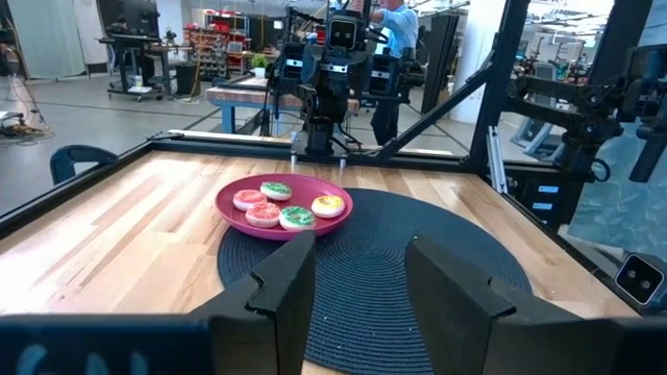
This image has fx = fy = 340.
**Question:** how far the yellow speckled donut @ (327, 207) from gripper fingers
Use millimeters. A rough figure will do.
**Answer:** 392

**Question:** depth from camera for the green-frosted donut @ (299, 217)
Use millimeters. A rough figure will do.
**Answer:** 468

**Question:** Could you work out how far sideways the hand must move to line up with the green-frosted donut @ (299, 217) in millimeters? A rough figure will do. Use signs: + is right.
**Answer:** -62

